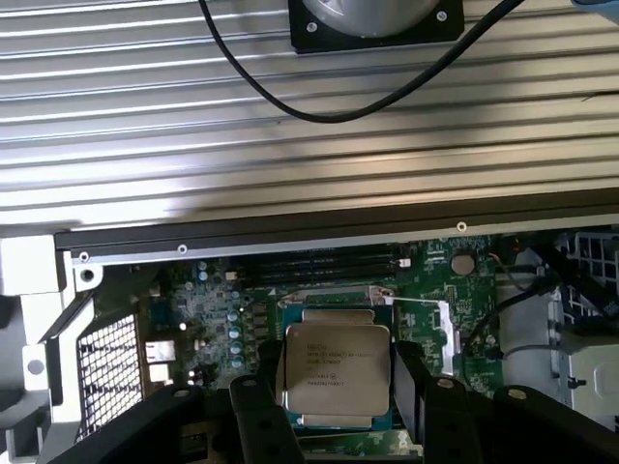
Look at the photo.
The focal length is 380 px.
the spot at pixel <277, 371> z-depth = 11.9 centimetres
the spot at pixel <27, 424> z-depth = 33.2 centimetres
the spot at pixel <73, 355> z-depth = 20.5 centimetres
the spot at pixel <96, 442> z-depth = 7.7 centimetres
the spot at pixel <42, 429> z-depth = 31.9 centimetres
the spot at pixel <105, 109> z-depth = 35.8 centimetres
